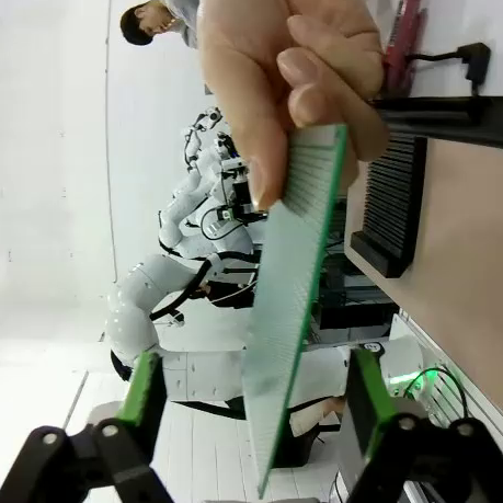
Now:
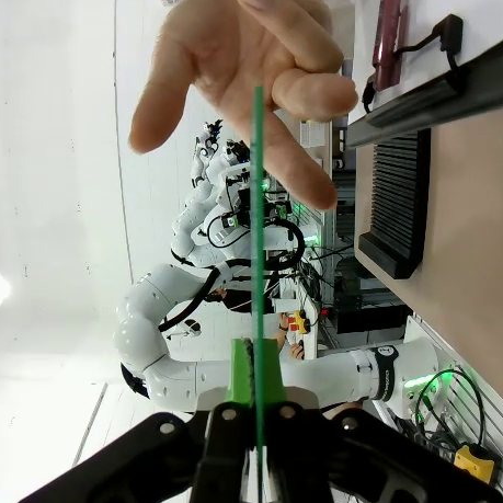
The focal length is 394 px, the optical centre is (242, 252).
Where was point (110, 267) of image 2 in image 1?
[94, 255]
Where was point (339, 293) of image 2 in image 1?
[323, 289]
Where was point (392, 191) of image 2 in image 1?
[387, 192]
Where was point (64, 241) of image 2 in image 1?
[49, 227]
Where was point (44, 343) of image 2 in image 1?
[26, 329]
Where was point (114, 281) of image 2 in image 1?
[98, 268]
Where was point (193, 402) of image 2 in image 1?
[183, 392]
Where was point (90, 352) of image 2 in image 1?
[72, 339]
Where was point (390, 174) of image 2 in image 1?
[385, 176]
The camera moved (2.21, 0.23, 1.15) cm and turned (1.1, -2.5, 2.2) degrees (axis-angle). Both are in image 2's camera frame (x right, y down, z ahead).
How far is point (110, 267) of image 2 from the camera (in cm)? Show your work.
Same point in image 1: (94, 255)
Lens distortion: too large to triangulate
Depth by eye ≈ 522.5 cm
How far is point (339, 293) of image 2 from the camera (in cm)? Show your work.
Same point in image 1: (323, 289)
Lens distortion: small
Corrected for the turn = (323, 289) rotated by (-1.1, 2.5, -2.2) degrees = (343, 294)
Parallax in x = 343 - 339 = 4 px, too small to triangulate
Depth by eye ≈ 208.5 cm
